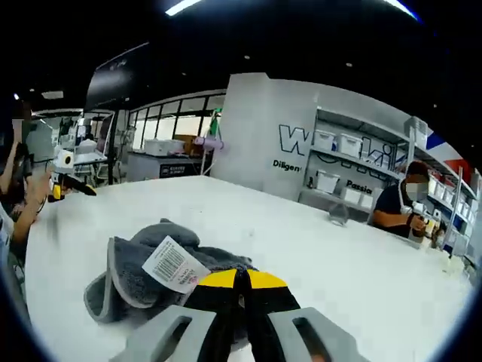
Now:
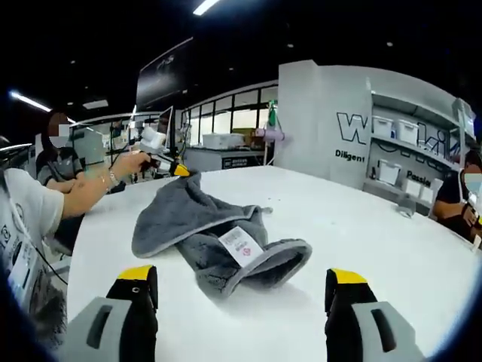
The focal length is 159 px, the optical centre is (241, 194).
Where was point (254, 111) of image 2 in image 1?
[199, 118]
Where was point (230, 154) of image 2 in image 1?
[169, 161]
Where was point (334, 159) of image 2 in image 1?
[272, 169]
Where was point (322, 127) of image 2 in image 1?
[262, 138]
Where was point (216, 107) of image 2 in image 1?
[163, 111]
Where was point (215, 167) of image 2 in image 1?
[152, 173]
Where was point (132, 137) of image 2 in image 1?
[79, 135]
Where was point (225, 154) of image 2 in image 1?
[164, 160]
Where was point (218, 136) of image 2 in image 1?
[159, 142]
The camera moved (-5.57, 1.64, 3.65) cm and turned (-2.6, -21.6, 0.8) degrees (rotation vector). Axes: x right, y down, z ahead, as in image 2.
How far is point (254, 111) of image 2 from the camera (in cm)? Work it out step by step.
Match in image 1: (199, 118)
Lens distortion: too large to triangulate
Estimated depth ≈ 377.5 cm
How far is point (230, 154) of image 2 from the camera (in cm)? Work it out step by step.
Match in image 1: (169, 161)
Lens distortion: too large to triangulate
Estimated depth ≈ 238.4 cm
